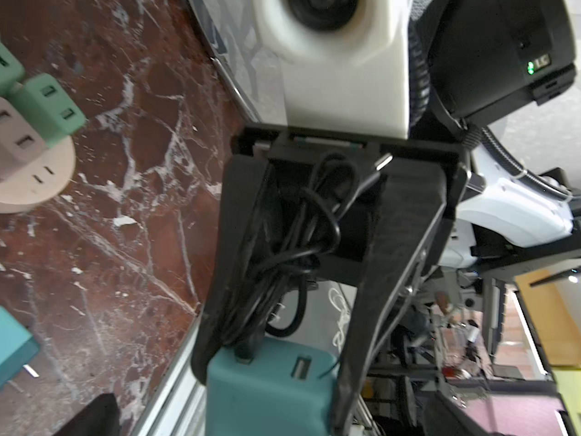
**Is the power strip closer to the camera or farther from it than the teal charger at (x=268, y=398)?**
farther

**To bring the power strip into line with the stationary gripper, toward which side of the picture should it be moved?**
right

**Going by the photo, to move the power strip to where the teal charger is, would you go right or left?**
right

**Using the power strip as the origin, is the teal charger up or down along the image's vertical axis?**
down

